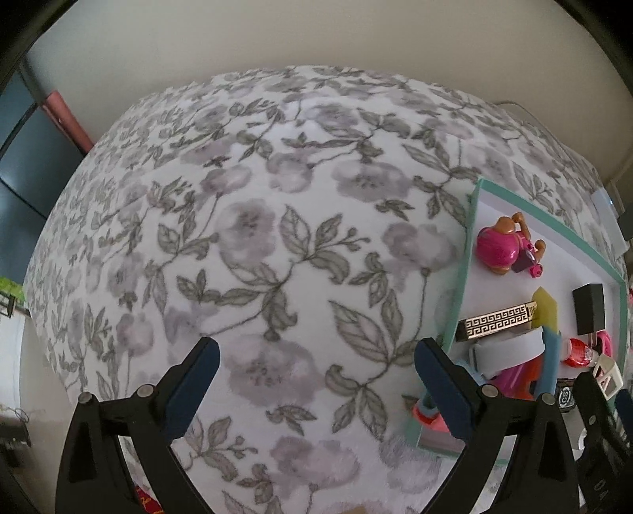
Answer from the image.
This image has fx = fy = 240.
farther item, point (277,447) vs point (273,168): point (273,168)
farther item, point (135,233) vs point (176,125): point (176,125)
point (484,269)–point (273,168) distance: 233 millimetres
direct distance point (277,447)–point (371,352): 105 millimetres
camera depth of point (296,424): 155 millimetres
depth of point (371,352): 170 millimetres
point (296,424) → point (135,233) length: 280 millimetres
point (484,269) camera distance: 176 millimetres
